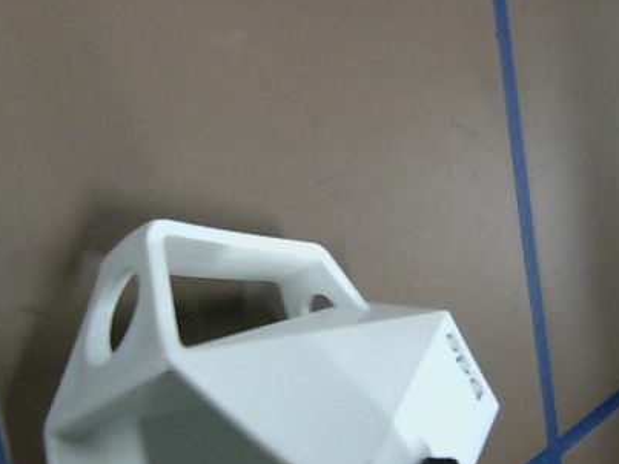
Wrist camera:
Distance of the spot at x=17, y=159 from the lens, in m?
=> 0.180 m
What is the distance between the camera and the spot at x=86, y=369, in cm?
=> 16.6 cm
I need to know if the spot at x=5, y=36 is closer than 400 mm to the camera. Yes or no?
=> yes
